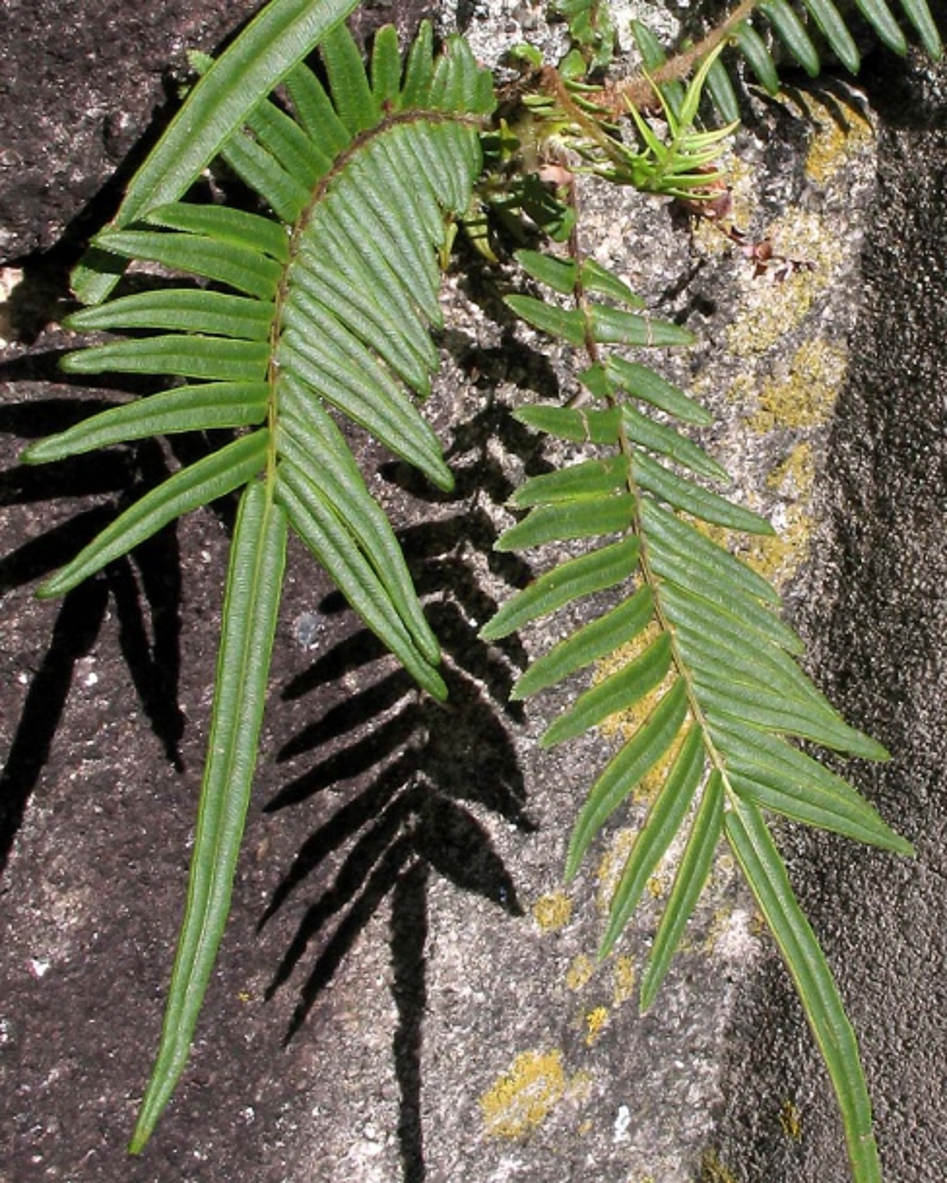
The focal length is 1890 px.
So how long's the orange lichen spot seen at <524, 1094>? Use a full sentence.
Measured along its longest side, the orange lichen spot seen at <524, 1094> is about 21mm.
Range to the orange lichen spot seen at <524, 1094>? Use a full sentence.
Looking through the camera, the orange lichen spot seen at <524, 1094> is about 371mm away.
